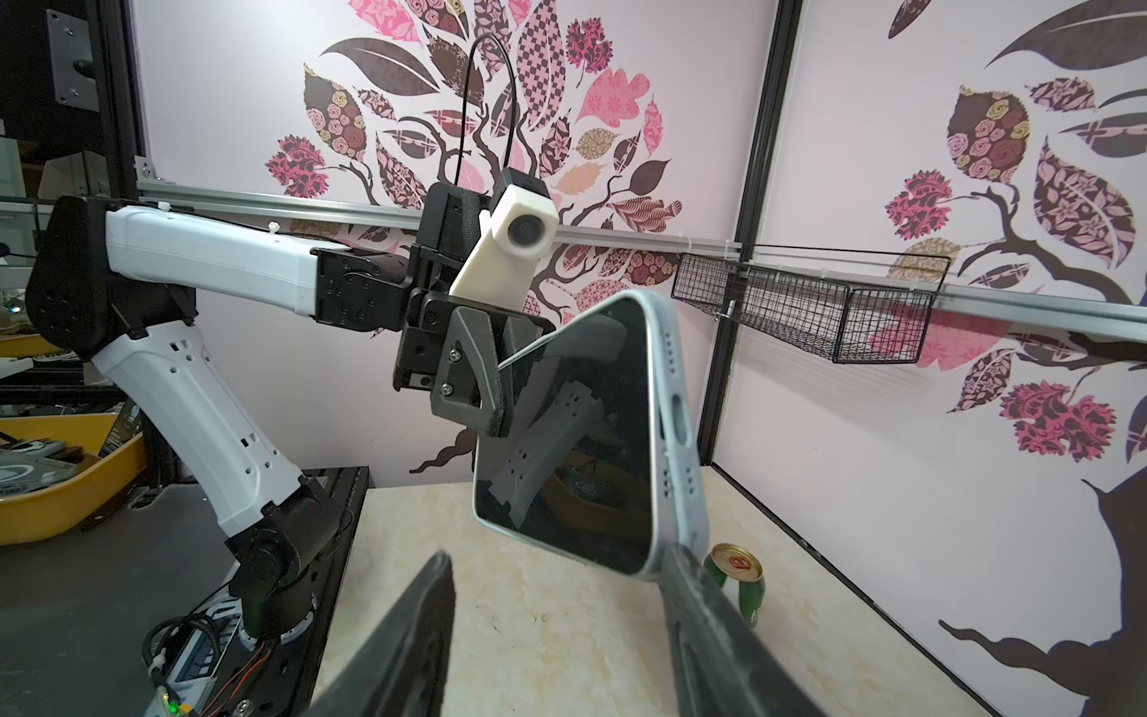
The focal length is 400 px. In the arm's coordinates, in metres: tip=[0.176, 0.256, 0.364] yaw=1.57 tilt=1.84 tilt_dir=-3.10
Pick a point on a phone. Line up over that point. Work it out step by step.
Phone: at (591, 496)
Where the gripper would land: below the picture
Offset right in the picture ≈ 0.008 m
Offset up in the picture ≈ 0.026 m
Picture right, in the arm's axes = (cos(yaw), sin(yaw)) = (cos(1.57), sin(1.57)) = (0.001, 1.000)
Picture up, in the arm's axes = (-sin(yaw), cos(yaw)) = (-1.000, 0.001)
Move = offset right · picture right + offset up · picture up = 0.008 · (0.001, 1.000) + 0.026 · (-1.000, 0.001) = (-0.026, 0.008) m
Target = tip + move = (0.176, 0.256) + (-0.026, 0.008) = (0.150, 0.264) m
Length of the move = √((-0.026)² + 0.008²) = 0.027 m
Lined up already (within 0.02 m)? 0.027 ≥ 0.02, so no
